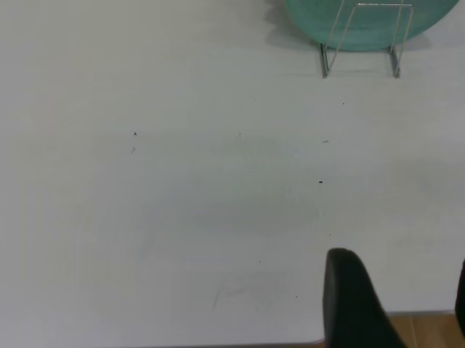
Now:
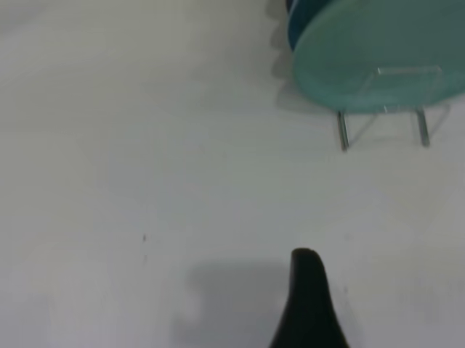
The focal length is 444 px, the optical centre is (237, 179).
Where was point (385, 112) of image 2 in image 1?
[360, 50]
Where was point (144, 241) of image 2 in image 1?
[134, 137]
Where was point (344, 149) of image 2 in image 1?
[324, 77]
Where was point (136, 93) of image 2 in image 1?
[141, 25]
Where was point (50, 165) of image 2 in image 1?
[55, 74]
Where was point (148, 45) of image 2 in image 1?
out of view
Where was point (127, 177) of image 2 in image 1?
[125, 87]
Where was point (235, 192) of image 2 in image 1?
[223, 104]
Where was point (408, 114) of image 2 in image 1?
[382, 54]
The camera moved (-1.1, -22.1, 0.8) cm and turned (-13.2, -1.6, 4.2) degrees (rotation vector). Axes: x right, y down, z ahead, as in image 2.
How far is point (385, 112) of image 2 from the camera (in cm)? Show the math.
Same point in image 1: (360, 50)
Lens distortion: small
Corrected for the turn = (360, 50) rotated by (13.2, 1.6, -4.2) degrees = (372, -83)
Disparity in y = -83 − 112 = -195 px
Pixels from centre = -83 − 179 = -262 px
Depth = (focal length × move down − pixels from centre × move ahead) ÷ disparity = (444 × (-22.1) − (-262) × 0.8) ÷ (-195) = (-9812.4 − (-209.6)) ÷ (-195) = -9602.8 ÷ (-195) = 49.2 cm
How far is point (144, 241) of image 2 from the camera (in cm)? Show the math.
Same point in image 1: (134, 137)
Lens distortion: small
Corrected for the turn = (134, 137) rotated by (13.2, 1.6, -4.2) degrees = (136, 38)
Disparity in y = 38 − 241 = -203 px
Pixels from centre = 38 − 179 = -141 px
Depth = (focal length × move down − pixels from centre × move ahead) ÷ disparity = (444 × (-22.1) − (-141) × 0.8) ÷ (-203) = (-9812.4 − (-112.8)) ÷ (-203) = -9699.6 ÷ (-203) = 47.8 cm
